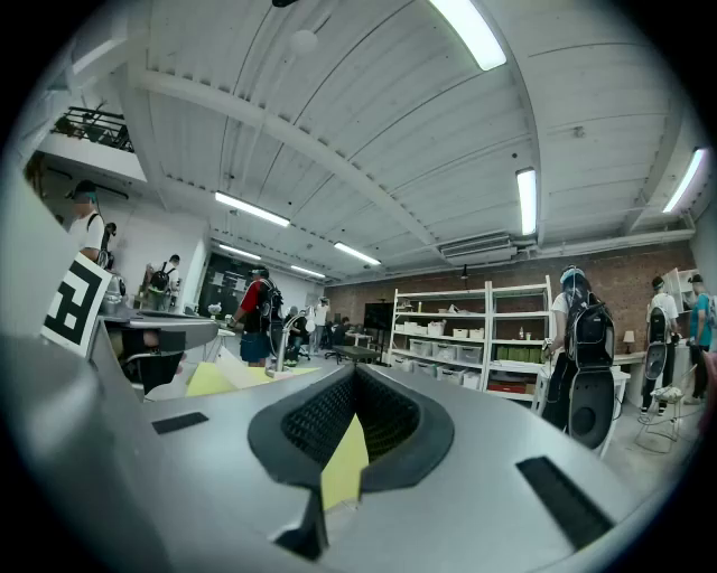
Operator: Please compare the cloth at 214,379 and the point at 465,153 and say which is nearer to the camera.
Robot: the cloth at 214,379
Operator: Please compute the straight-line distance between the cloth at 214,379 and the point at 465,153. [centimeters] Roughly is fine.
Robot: 263 centimeters
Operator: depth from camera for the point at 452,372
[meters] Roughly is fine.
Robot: 2.46 meters
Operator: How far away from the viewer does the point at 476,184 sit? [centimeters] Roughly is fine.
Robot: 168 centimeters
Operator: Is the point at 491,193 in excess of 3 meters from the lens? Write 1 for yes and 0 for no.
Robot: 0
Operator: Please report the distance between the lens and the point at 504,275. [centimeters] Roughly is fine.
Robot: 276 centimeters
